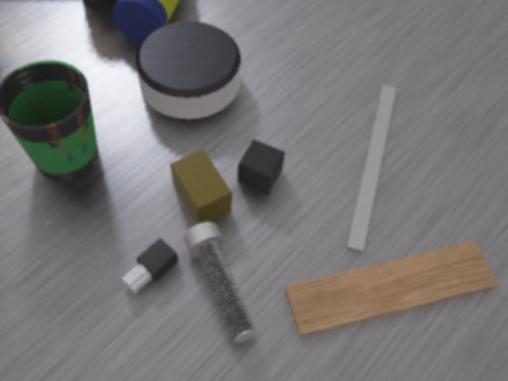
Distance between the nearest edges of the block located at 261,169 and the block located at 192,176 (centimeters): 1.6
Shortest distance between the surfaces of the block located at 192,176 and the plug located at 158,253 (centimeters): 2.8
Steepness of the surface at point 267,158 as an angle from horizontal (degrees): 0
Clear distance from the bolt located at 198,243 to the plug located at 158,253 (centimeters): 0.7
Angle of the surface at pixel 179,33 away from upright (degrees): 90
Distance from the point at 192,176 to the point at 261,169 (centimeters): 4.9
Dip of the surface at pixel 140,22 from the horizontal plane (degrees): 90
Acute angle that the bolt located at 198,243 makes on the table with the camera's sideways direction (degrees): 66
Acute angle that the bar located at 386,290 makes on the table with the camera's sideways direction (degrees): 15
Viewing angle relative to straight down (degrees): 32
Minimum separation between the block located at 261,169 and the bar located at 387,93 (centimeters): 5.9
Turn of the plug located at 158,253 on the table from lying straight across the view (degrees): 48
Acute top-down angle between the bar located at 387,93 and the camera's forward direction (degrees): 12
